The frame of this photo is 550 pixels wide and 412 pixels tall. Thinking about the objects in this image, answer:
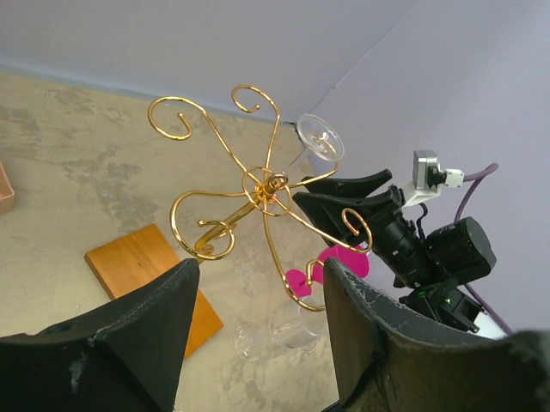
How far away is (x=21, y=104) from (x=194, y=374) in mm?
529

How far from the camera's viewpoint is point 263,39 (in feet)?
2.43

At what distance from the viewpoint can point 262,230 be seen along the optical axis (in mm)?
743

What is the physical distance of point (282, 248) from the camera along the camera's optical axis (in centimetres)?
75.0

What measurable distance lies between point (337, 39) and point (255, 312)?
0.67 metres

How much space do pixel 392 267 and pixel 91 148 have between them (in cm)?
54.1

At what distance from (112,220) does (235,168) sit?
31.7 centimetres

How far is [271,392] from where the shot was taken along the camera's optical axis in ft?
1.86

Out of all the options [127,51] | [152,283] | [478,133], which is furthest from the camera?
[478,133]

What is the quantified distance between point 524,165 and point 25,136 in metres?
0.90

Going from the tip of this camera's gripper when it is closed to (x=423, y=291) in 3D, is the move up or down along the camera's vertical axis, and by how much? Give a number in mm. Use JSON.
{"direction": "down", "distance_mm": 80}

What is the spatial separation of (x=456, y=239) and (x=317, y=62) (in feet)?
2.10

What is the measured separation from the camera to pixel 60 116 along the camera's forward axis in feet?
1.92

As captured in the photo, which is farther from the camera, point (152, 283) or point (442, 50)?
point (442, 50)

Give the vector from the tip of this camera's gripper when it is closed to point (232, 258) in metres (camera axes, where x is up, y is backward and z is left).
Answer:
(-0.073, -0.509, 0.084)

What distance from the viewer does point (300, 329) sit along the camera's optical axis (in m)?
0.46

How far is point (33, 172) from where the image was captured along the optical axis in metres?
0.51

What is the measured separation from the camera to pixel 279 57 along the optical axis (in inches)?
31.68

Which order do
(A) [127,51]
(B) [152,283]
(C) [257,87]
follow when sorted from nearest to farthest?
(B) [152,283] → (A) [127,51] → (C) [257,87]

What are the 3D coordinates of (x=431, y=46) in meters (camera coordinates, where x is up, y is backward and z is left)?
(0.377, -0.769, -0.355)

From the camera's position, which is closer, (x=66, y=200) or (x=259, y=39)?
(x=66, y=200)

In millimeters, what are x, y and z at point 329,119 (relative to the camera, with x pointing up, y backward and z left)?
(266, -994, -150)

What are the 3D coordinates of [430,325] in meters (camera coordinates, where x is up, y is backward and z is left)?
(-0.028, -0.078, -0.036)

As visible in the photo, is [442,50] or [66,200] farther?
[442,50]

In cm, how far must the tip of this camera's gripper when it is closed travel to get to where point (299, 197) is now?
27.4

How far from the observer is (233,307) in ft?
1.99

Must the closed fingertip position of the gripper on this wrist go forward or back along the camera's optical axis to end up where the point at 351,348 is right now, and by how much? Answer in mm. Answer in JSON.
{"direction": "back", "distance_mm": 53}
